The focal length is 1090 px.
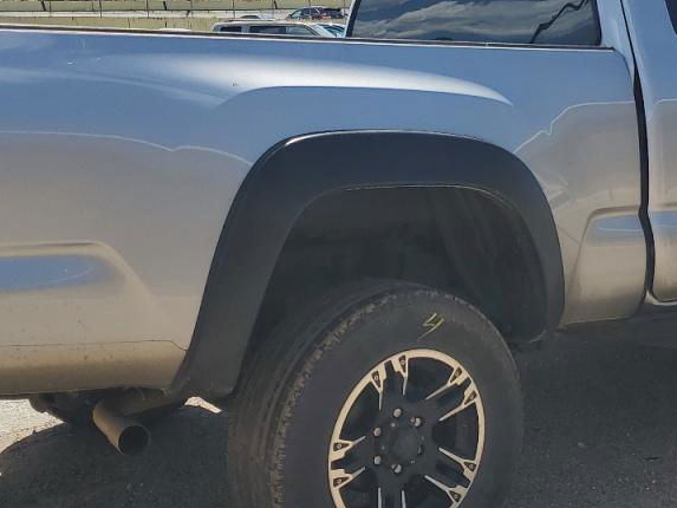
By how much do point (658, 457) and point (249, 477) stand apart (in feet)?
6.03

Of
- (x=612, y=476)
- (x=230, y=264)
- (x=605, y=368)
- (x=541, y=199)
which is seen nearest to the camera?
(x=230, y=264)

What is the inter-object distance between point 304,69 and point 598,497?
5.91ft

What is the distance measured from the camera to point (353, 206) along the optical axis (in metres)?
2.99

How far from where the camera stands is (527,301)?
3.27 metres

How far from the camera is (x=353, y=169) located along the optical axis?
2807 millimetres

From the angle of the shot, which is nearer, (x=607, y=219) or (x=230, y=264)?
(x=230, y=264)

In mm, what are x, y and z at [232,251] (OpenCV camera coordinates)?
(-256, -8, 2669)

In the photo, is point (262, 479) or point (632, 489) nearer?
point (262, 479)

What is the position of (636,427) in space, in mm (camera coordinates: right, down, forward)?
(1193, 694, 4298)

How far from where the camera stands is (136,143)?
254 centimetres

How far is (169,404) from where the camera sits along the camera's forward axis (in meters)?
3.11

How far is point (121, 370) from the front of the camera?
2.68 metres

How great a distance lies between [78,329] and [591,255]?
1.58 m

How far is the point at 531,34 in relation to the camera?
3.77m

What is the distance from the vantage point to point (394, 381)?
9.59 feet

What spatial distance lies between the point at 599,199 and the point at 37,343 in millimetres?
1718

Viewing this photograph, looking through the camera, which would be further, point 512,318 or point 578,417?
point 578,417

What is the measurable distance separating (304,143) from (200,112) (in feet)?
0.90

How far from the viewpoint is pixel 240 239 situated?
2.67m

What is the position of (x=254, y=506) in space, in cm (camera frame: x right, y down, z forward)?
(-21, 64, 281)

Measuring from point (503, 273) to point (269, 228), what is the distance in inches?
36.8

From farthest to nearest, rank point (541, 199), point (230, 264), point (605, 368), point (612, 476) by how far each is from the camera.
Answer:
point (605, 368) → point (612, 476) → point (541, 199) → point (230, 264)
